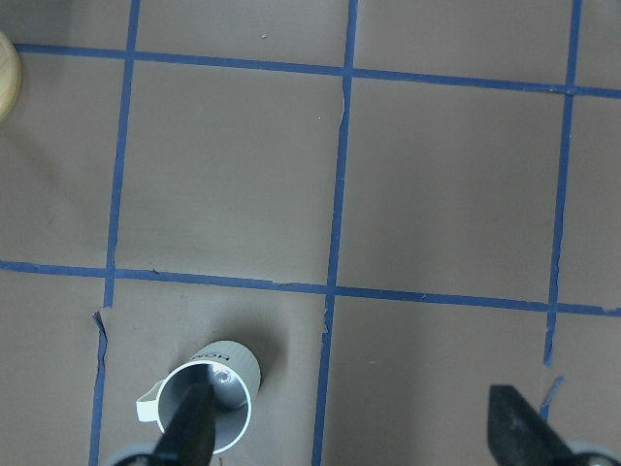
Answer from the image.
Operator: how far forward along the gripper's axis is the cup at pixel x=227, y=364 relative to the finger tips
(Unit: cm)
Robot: about 23cm
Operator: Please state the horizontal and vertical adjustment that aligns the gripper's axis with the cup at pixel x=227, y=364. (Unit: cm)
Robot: 9cm to the left, 8cm down
